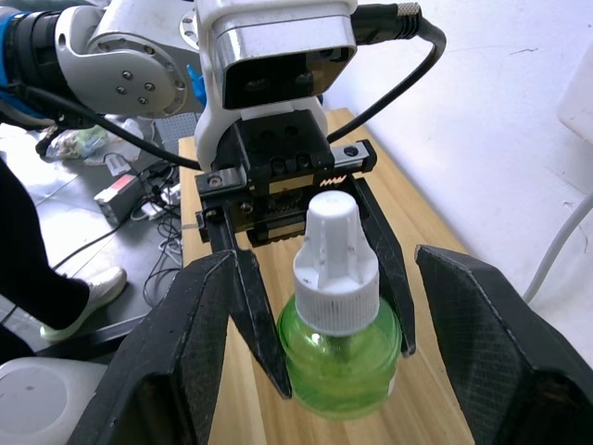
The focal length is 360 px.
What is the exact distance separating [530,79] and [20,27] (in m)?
0.333

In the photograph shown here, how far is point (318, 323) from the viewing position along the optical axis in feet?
0.340

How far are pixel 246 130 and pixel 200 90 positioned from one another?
38 millimetres

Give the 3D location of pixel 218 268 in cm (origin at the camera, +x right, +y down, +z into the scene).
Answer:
(-2.0, 1.2, 9.1)

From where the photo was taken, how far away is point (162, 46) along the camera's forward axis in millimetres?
187

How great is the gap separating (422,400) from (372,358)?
0.199 metres

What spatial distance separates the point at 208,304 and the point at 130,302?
1.182 meters

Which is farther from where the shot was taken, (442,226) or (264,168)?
(442,226)

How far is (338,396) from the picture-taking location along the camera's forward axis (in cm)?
11.2

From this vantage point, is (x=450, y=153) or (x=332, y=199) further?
(x=450, y=153)

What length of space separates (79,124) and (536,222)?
34.4 centimetres

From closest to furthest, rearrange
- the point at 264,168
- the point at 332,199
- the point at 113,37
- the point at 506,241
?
the point at 332,199 < the point at 264,168 < the point at 113,37 < the point at 506,241

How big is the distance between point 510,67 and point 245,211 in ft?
0.848

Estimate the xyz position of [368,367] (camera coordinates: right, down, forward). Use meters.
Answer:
(0.021, 0.044, 0.109)

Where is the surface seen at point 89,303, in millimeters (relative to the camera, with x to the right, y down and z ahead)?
(-612, 239, 1061)

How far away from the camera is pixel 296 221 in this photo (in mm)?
165

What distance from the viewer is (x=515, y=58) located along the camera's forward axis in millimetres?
274

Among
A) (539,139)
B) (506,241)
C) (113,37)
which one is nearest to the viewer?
(113,37)

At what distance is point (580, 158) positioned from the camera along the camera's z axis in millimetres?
240

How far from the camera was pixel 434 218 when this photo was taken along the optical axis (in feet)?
1.359

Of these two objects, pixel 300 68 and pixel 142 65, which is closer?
pixel 300 68

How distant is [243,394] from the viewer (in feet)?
0.921

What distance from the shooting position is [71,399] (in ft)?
1.029
